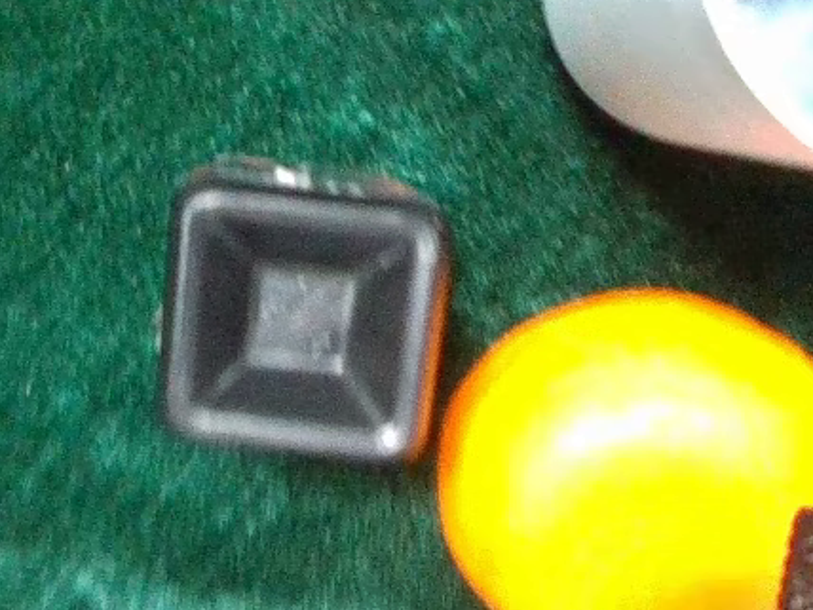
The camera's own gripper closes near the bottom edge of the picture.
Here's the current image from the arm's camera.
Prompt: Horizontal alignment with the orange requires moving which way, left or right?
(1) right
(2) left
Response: (1)

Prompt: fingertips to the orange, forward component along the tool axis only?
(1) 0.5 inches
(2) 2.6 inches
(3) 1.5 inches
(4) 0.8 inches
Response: (2)

